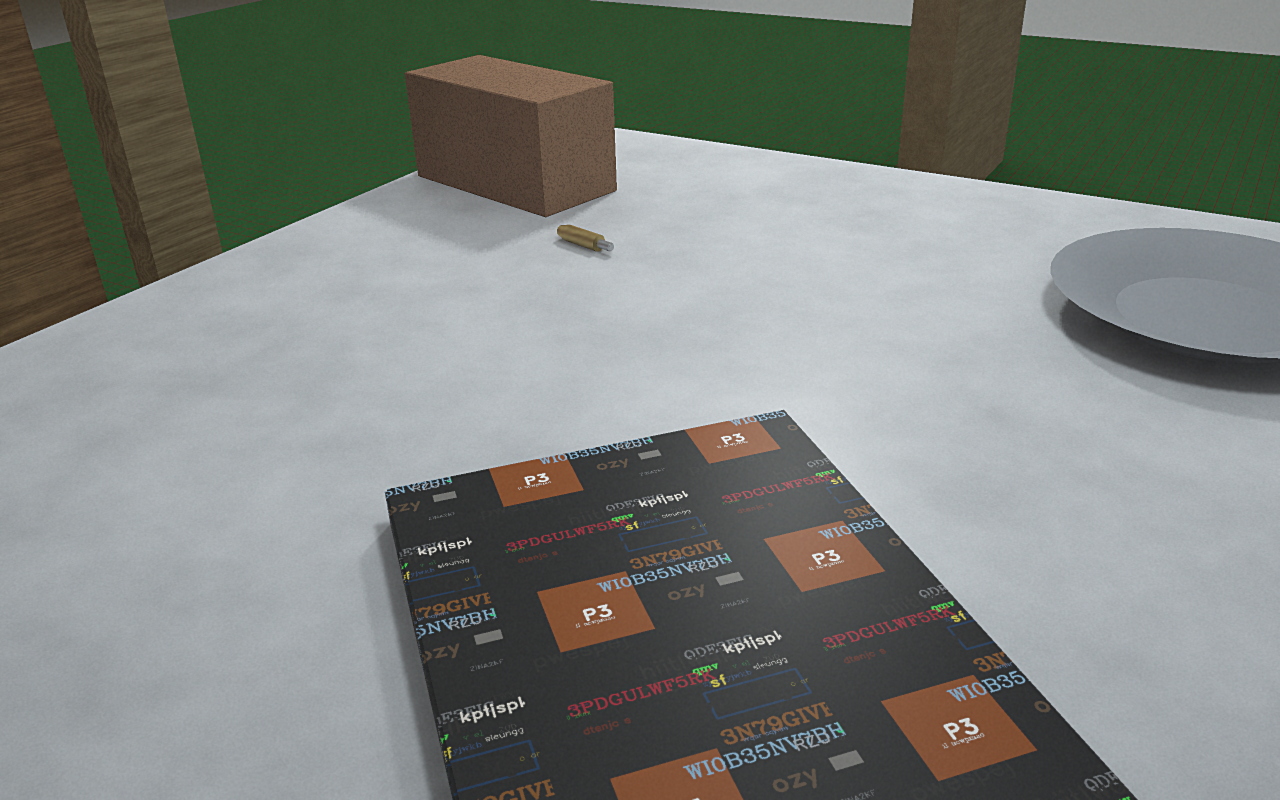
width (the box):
10 centimeters
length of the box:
15 centimeters
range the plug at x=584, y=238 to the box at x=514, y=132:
10 centimeters
